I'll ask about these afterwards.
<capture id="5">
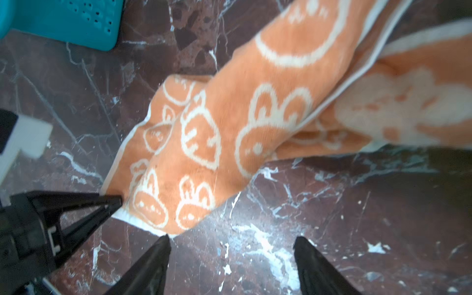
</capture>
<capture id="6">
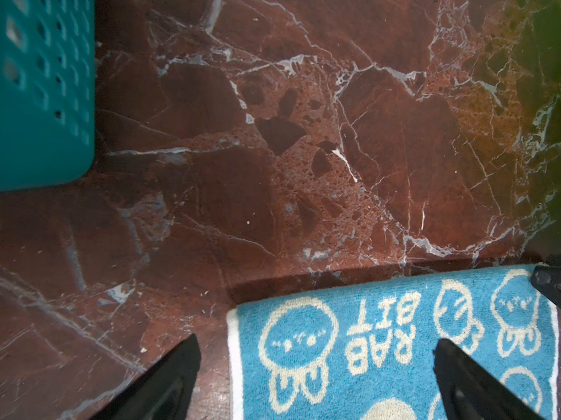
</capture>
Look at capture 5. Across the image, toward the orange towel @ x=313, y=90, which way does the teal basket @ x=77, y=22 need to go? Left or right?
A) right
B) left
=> A
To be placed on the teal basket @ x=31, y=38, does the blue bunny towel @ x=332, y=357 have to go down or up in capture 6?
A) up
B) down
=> A
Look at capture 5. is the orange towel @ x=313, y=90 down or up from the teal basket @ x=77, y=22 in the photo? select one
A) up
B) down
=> B
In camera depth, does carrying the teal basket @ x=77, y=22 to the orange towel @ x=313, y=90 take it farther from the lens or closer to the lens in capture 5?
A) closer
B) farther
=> A
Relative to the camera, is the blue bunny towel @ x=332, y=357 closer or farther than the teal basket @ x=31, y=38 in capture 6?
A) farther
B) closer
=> A
